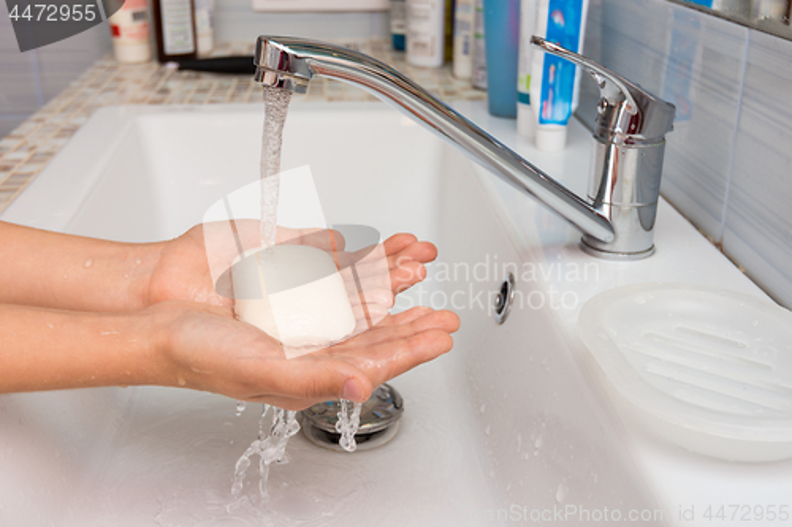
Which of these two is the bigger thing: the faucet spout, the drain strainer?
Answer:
Going with the faucet spout.
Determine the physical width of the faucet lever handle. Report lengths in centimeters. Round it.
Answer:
Close to 3 centimetres.
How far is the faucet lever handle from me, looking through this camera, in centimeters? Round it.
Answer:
It's roughly 58 centimetres from the lens.
